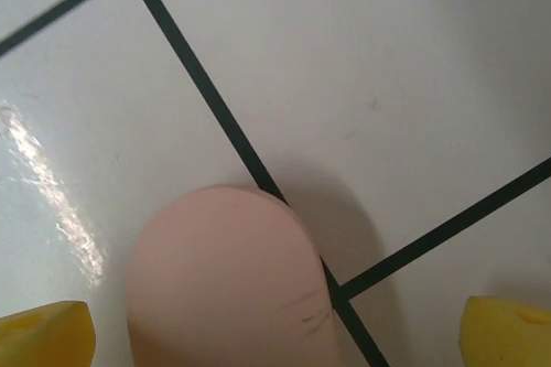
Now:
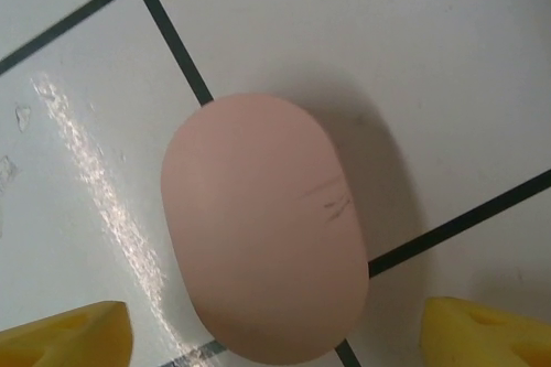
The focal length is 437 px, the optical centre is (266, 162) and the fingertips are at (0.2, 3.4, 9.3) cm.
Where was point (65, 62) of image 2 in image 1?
[50, 59]
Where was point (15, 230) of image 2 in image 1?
out of view
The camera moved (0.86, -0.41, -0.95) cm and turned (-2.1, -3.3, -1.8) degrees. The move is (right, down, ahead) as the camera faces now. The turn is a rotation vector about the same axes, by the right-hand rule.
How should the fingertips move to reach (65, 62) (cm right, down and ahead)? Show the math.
Same point in image 1: (50, 59)
Lens distortion: small
Corrected for the turn = (50, 59) rotated by (2.1, 3.3, 1.8) degrees = (82, 39)
Parallax in y = 39 - 62 = -23 px
Pixels from centre = 39 - 162 = -123 px
Depth = (focal length × move down - pixels from centre × move ahead) / parallax = (437 × (-0.41) - (-123) × (-0.95)) / (-23) = (-179.17 - 116.85) / (-23) = -296.02 / (-23) = 12.9 cm
Right of the camera = (x - centre x) × depth / focal length = (65 - 266) × 12.9 / 437 = -5.9 cm
Down from the camera = (y - centre y) × depth / focal length = (62 - 162) × 12.9 / 437 = -3.0 cm
Offset = (right, down, depth) - fingertips = (-5.9, -3.0, 12.9) - (0.2, 3.4, 9.3) = (-6.1, -6.4, 3.6) cm
Between the fingers? no
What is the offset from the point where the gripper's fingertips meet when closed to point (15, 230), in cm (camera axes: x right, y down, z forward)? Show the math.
Same point in image 1: out of view, so can't triangulate
Depth ≈ 12.7 cm
Right of the camera = (x - centre x) × depth / focal length = (15 - 266) × 12.7 / 437 = -7.3 cm
Down from the camera = (y - centre y) × depth / focal length = (230 - 162) × 12.7 / 437 = 2.0 cm
Offset = (right, down, depth) - fingertips = (-7.3, 2.0, 12.7) - (0.2, 3.4, 9.3) = (-7.5, -1.4, 3.4) cm
Between the fingers? no
